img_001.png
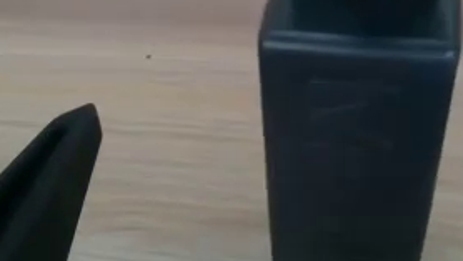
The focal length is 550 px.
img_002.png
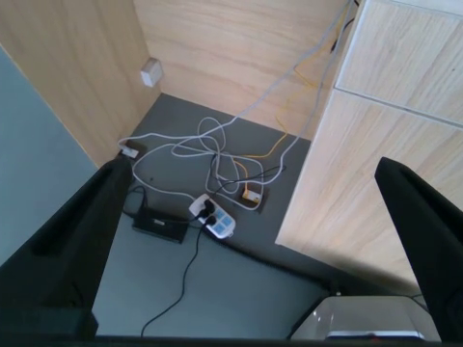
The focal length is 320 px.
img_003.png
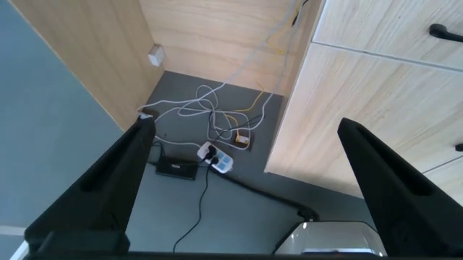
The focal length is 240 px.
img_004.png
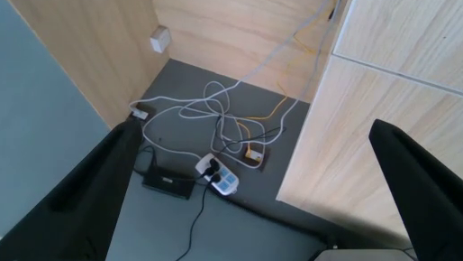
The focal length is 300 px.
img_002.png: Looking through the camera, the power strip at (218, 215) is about 42 inches away.
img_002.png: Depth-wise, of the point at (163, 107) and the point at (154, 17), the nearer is the point at (154, 17).
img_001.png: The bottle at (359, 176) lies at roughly 4 inches from the camera.
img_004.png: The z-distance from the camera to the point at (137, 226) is 40 inches.
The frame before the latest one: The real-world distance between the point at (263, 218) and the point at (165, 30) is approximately 36 inches.
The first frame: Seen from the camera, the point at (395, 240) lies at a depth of 5 inches.
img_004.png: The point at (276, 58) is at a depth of 43 inches.
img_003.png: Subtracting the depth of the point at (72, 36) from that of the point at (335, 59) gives -12 inches.
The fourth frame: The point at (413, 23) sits 14 inches from the camera.
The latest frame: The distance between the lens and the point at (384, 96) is 18 inches.
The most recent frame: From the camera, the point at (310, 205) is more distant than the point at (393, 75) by 20 inches.
